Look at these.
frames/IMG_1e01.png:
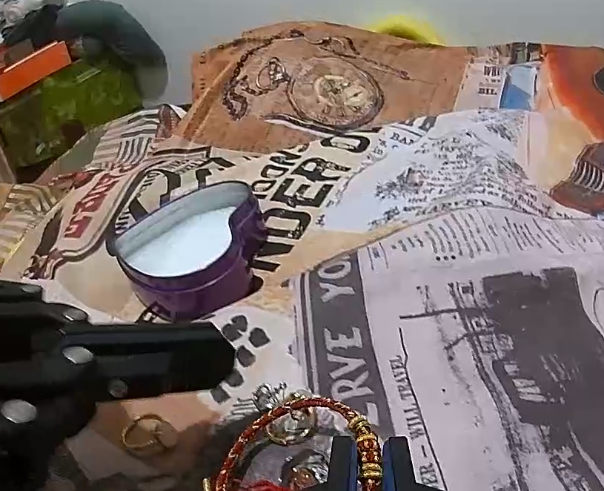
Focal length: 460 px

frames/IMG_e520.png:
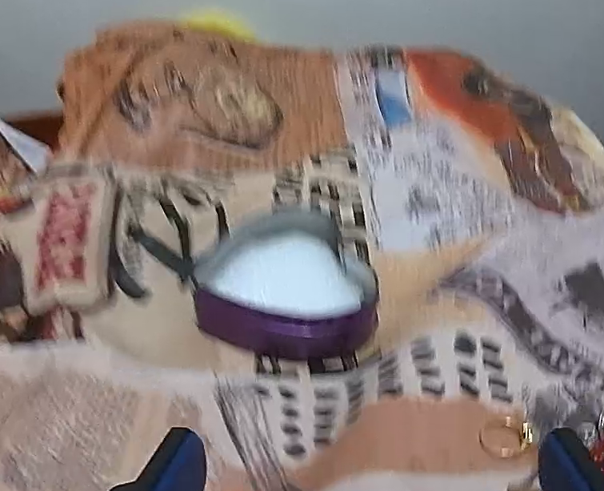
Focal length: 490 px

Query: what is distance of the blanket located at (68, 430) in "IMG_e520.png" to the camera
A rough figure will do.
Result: About 199 millimetres.
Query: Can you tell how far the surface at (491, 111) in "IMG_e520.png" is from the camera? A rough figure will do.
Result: About 682 millimetres.
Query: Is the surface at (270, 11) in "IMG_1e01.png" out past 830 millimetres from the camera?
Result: Yes.
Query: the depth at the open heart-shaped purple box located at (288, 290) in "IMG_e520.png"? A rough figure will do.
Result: About 275 millimetres.
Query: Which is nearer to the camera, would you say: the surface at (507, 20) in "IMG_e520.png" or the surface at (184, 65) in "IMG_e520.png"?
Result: The surface at (184, 65) in "IMG_e520.png".
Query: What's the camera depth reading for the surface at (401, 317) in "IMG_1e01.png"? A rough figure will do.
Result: About 196 millimetres.
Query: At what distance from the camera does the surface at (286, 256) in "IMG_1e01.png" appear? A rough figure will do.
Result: About 295 millimetres.
